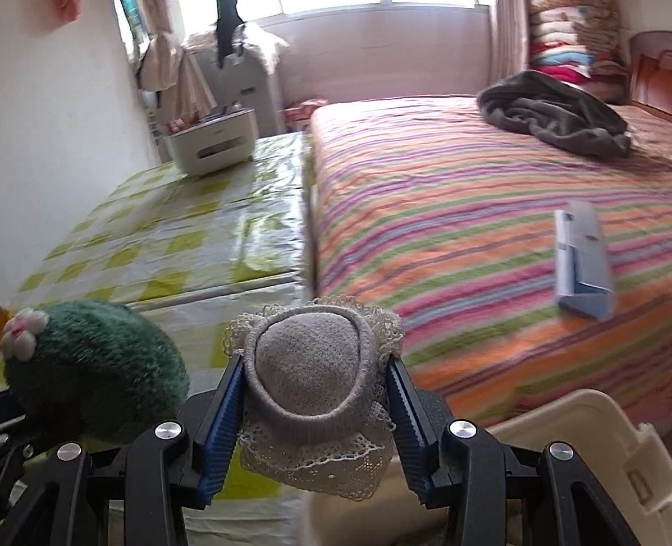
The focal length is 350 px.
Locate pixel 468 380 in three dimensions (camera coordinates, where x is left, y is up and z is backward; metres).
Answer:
(-0.092, -0.073, -0.218)

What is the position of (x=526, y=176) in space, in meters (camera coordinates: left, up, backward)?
(-0.300, 0.151, -0.469)

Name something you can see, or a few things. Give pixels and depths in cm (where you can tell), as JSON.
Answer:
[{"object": "blue-white carton", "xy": [584, 266], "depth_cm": 23.2}, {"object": "cream bin", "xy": [620, 473]}]

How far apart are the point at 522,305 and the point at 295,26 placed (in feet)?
8.51

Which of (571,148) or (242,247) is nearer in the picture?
(242,247)

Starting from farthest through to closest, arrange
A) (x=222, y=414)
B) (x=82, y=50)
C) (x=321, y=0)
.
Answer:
1. (x=321, y=0)
2. (x=82, y=50)
3. (x=222, y=414)

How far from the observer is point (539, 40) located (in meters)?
1.79

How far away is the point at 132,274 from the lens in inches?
16.06

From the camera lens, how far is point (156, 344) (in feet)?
0.55

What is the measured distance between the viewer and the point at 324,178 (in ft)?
2.10

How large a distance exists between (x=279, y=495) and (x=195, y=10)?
2530 mm

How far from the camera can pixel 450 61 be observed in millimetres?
2245

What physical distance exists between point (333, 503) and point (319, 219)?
423 mm

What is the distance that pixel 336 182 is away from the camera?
58.9 cm

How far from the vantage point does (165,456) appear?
6.1cm

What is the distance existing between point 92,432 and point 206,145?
2.208ft

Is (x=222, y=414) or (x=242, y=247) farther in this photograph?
(x=242, y=247)

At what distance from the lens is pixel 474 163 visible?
21.00 inches
